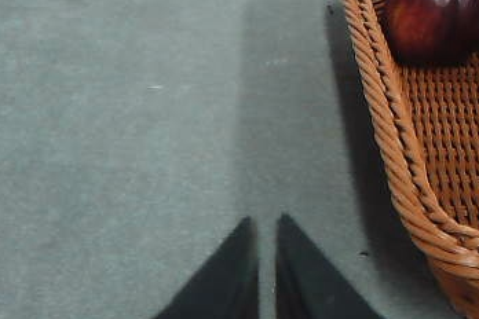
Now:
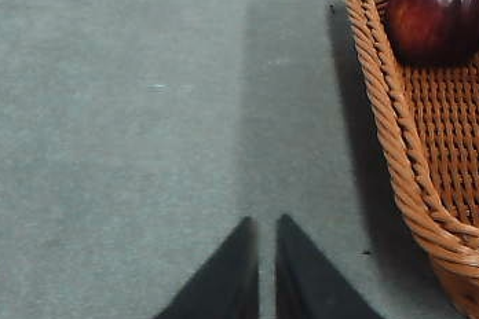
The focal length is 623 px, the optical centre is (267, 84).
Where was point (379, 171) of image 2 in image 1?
[376, 172]
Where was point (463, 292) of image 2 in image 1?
[460, 292]
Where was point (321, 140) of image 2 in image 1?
[319, 141]
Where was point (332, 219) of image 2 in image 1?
[330, 220]
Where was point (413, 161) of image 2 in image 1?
[410, 162]
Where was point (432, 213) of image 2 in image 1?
[430, 214]
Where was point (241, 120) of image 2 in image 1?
[239, 121]
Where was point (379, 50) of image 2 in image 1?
[376, 50]
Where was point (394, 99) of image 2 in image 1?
[391, 100]
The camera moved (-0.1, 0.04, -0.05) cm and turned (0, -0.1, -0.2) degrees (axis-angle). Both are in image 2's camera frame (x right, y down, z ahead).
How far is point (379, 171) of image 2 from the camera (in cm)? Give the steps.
Match in image 1: (376, 172)
Lens distortion: small
Without the rotation = (376, 172) rotated by (0, 0.1, 0.2) degrees = (377, 172)
Parallax in x = 377 − 379 = -2 px, too small to triangulate
Depth ≈ 32.1 cm
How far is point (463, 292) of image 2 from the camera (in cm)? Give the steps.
Match in image 1: (460, 292)
Lens distortion: small
Without the rotation = (460, 292) rotated by (0, 0.1, 0.2) degrees = (460, 293)
Parallax in x = 460 − 463 = -3 px, too small to triangulate
Depth ≈ 23.9 cm
